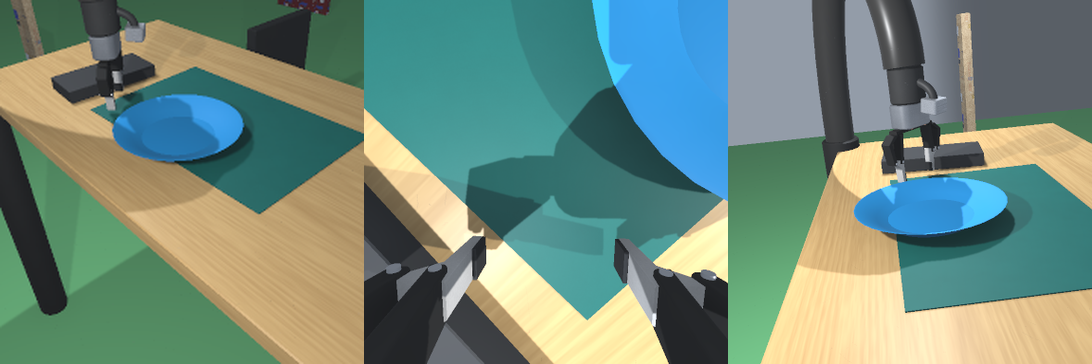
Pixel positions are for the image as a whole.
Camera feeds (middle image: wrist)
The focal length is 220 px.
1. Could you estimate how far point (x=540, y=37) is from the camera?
about 115 mm
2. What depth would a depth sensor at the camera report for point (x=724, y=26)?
about 108 mm
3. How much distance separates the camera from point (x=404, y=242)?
about 121 mm
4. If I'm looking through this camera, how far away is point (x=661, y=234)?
about 126 mm
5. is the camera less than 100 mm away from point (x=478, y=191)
no
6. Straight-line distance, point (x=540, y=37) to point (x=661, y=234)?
about 125 mm
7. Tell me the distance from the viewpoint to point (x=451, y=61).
about 117 mm
